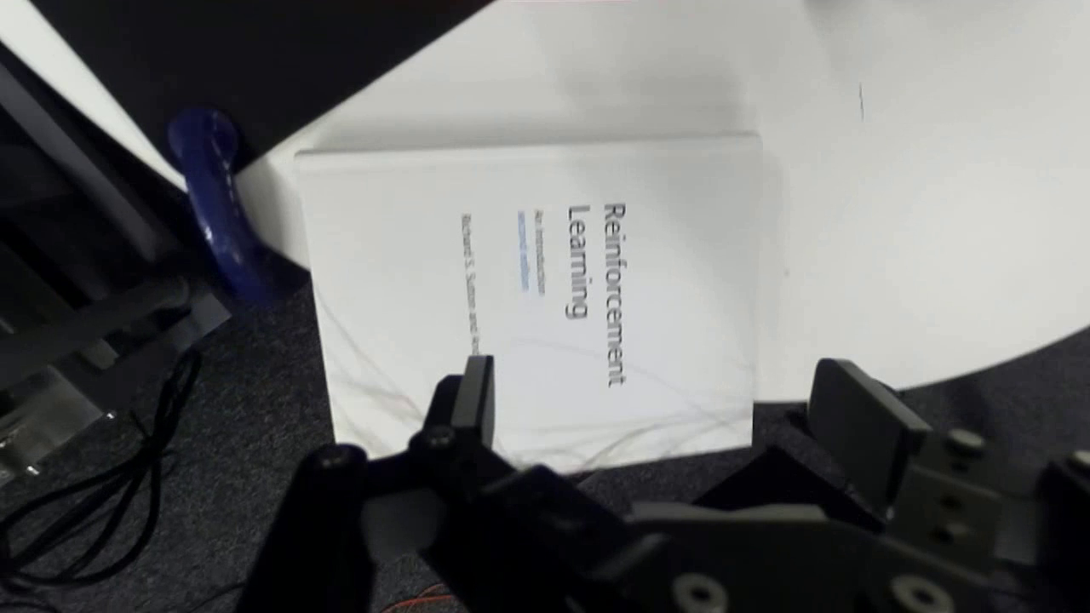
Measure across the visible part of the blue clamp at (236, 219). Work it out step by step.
True span ≈ 10.0 cm
Edge pixels: (183, 112), (277, 300)
Span in pixels = sqrt((277 - 183)^2 + (300 - 112)^2) = 210 px
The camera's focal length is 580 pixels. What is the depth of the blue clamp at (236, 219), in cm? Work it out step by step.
Distance = focal length * true span / span in pixels = 580 * 10.0 / 210 = 27.6 cm
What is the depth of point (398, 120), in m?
0.309
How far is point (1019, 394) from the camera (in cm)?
135.0
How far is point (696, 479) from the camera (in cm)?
129.5
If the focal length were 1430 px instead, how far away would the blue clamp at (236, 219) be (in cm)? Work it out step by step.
Distance = focal length * true span / span in pixels = 1430 * 10.0 / 210 = 68.1 cm
